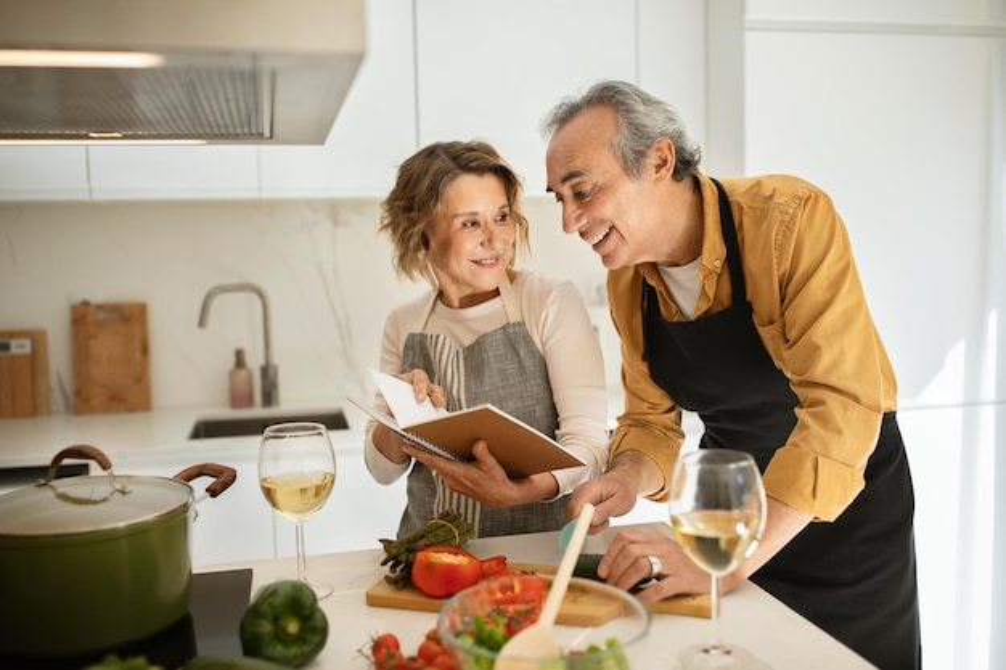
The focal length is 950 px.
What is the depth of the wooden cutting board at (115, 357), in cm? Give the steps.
Opposite edges: (111, 302), (111, 412)
Real size ≈ 38.8 cm
Size in pixels = 412 - 302 = 110 px
Depth = focal length · real size / size in pixels = 950 · 38.8 / 110 = 335.1 cm
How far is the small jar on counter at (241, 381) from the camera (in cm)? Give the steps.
Opposite edges: (242, 347), (241, 409)
Real size ≈ 21.7 cm
Size in pixels = √((242 - 241)² + (409 - 347)²) = 62 px
Depth = focal length · real size / size in pixels = 950 · 21.7 / 62 = 332.5 cm
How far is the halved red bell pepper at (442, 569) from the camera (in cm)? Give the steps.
Opposite edges: (410, 573), (482, 573)
Real size ≈ 10.1 cm
Size in pixels = 482 - 410 = 72 px
Depth = focal length · real size / size in pixels = 950 · 10.1 / 72 = 133.3 cm
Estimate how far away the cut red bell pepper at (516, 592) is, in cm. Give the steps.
Opposite edges: (486, 590), (546, 589)
Real size ≈ 6.5 cm
Size in pixels = √((546 - 486)² + (590 - 589)²) = 60 px
Depth = focal length · real size / size in pixels = 950 · 6.5 / 60 = 102.9 cm
